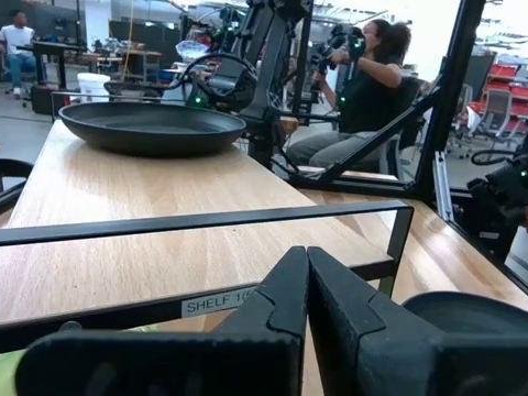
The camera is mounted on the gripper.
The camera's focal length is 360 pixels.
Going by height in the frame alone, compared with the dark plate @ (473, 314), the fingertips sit higher.
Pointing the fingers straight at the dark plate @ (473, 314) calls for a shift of 20.6 cm to the right and 19.5 cm down.
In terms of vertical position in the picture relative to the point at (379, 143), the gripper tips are further down.
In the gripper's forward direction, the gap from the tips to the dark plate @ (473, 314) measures 23.0 cm.
